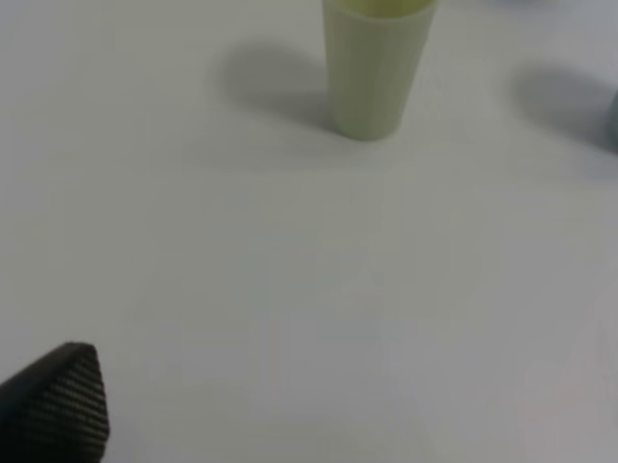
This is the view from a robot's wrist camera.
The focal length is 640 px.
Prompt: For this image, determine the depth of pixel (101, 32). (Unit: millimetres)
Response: 527 mm.

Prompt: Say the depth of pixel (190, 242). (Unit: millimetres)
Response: 396 mm.

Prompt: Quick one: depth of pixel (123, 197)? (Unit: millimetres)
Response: 420 mm.

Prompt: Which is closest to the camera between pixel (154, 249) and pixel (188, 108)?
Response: Pixel (154, 249).

